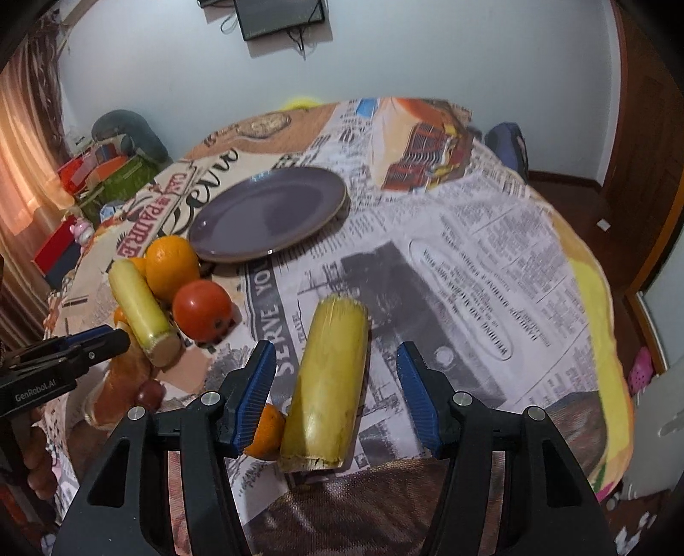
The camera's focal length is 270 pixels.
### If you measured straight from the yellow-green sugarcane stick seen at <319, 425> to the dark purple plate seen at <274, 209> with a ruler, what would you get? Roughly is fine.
The dark purple plate seen at <274, 209> lies at a distance from the yellow-green sugarcane stick seen at <319, 425> of about 0.25 m.

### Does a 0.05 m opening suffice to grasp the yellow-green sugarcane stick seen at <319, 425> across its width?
yes

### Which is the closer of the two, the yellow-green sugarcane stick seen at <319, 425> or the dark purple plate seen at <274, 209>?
Between the dark purple plate seen at <274, 209> and the yellow-green sugarcane stick seen at <319, 425>, the nearer to the camera turns out to be the yellow-green sugarcane stick.

